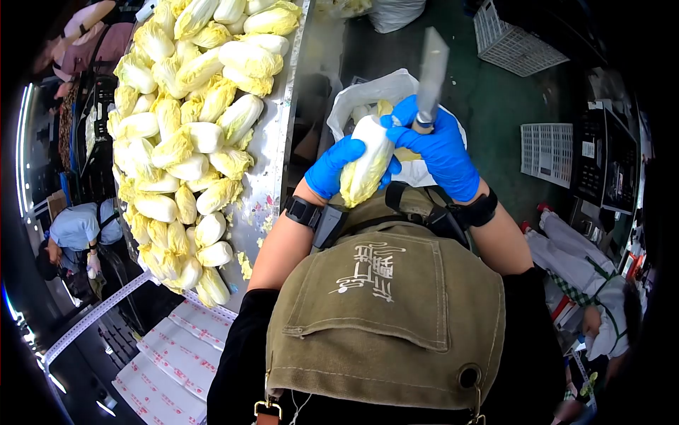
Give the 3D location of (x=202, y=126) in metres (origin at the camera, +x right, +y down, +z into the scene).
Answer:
(-0.309, -0.213, 0.435)

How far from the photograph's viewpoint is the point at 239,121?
458 mm

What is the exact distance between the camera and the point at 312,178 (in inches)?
12.44

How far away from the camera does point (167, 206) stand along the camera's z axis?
1.598 feet

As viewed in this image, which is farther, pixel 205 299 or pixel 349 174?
pixel 205 299

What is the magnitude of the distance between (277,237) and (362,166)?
17.1cm

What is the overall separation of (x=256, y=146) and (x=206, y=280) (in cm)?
48.1

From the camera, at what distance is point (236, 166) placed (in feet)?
1.59

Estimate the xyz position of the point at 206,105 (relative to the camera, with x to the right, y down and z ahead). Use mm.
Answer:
(-312, -276, 441)

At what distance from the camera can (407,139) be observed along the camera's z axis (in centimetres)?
22.2

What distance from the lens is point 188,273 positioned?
0.58 meters

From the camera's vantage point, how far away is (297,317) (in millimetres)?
169

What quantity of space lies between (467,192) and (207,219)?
0.64 meters

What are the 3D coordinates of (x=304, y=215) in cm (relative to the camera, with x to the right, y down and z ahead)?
(-3.6, 0.3, 32.5)

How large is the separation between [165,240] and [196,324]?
80.9 cm

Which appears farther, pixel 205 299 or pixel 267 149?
pixel 205 299

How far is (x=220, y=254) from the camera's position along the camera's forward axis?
1.958 feet

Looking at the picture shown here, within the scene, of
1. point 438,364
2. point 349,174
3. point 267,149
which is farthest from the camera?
point 267,149

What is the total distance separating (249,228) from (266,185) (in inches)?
5.72

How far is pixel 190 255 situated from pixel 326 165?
0.61m

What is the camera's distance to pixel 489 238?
0.767 feet

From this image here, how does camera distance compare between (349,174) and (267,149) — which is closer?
(349,174)

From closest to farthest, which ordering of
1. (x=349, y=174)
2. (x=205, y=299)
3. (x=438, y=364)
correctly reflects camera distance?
(x=438, y=364)
(x=349, y=174)
(x=205, y=299)
